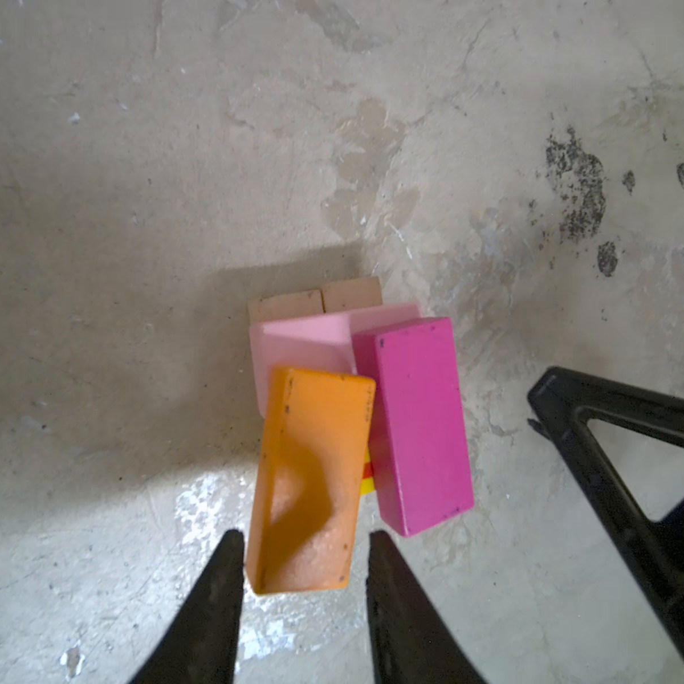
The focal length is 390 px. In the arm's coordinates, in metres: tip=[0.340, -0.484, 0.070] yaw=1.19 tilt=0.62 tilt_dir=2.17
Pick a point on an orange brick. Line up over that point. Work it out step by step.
Orange brick: pixel (309, 474)
Going straight down, the gripper lands at: (289, 542)
Offset right in the picture ≈ 0.007 m
Offset up in the picture ≈ 0.016 m
Picture right, in the arm's axes = (cos(yaw), sin(yaw)) = (cos(1.19), sin(1.19)) = (0.372, 0.928)
Picture up, in the arm's axes = (-sin(yaw), cos(yaw)) = (-0.928, 0.372)
Move = offset right × picture right + offset up × picture up = 0.007 × (0.372, 0.928) + 0.016 × (-0.928, 0.372) = (-0.012, 0.012) m
New position = tip + move = (0.340, -0.484) + (-0.012, 0.012) = (0.328, -0.472) m
Length of the move = √((-0.012)² + 0.012²) = 0.017 m
Lined up to begin with (within 0.02 m)? 0.017 < 0.02, so yes
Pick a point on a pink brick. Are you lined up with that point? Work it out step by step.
Pink brick: pixel (305, 349)
Going straight down, the gripper lands at: (289, 542)
Offset right in the picture ≈ 0.011 m
Offset up in the picture ≈ 0.048 m
Picture right, in the arm's axes = (cos(yaw), sin(yaw)) = (cos(1.19), sin(1.19)) = (0.372, 0.928)
Picture up, in the arm's axes = (-sin(yaw), cos(yaw)) = (-0.928, 0.372)
Move = offset right × picture right + offset up × picture up = 0.011 × (0.372, 0.928) + 0.048 × (-0.928, 0.372) = (-0.040, 0.028) m
New position = tip + move = (0.340, -0.484) + (-0.040, 0.028) = (0.300, -0.456) m
Length of the move = √((-0.040)² + 0.028²) = 0.049 m
Lined up (within 0.02 m)? 0.049 ≥ 0.02, so no
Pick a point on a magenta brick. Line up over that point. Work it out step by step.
Magenta brick: pixel (418, 420)
Going straight down, the gripper lands at: (289, 542)
Offset right in the picture ≈ 0.043 m
Offset up in the picture ≈ 0.028 m
Picture right, in the arm's axes = (cos(yaw), sin(yaw)) = (cos(1.19), sin(1.19)) = (0.372, 0.928)
Picture up, in the arm's axes = (-sin(yaw), cos(yaw)) = (-0.928, 0.372)
Move = offset right × picture right + offset up × picture up = 0.043 × (0.372, 0.928) + 0.028 × (-0.928, 0.372) = (-0.010, 0.050) m
New position = tip + move = (0.340, -0.484) + (-0.010, 0.050) = (0.330, -0.434) m
Length of the move = √((-0.010)² + 0.050²) = 0.051 m
Lined up to begin with (within 0.02 m)? 0.051 ≥ 0.02, so no
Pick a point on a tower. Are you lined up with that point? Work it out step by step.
Tower: pixel (353, 379)
Going straight down, the gripper lands at: (289, 542)
Offset right in the picture ≈ 0.020 m
Offset up in the picture ≈ 0.040 m
Picture right, in the arm's axes = (cos(yaw), sin(yaw)) = (cos(1.19), sin(1.19)) = (0.372, 0.928)
Picture up, in the arm's axes = (-sin(yaw), cos(yaw)) = (-0.928, 0.372)
Move = offset right × picture right + offset up × picture up = 0.020 × (0.372, 0.928) + 0.040 × (-0.928, 0.372) = (-0.030, 0.033) m
New position = tip + move = (0.340, -0.484) + (-0.030, 0.033) = (0.310, -0.451) m
Length of the move = √((-0.030)² + 0.033²) = 0.045 m
Lined up (within 0.02 m)? 0.045 ≥ 0.02, so no
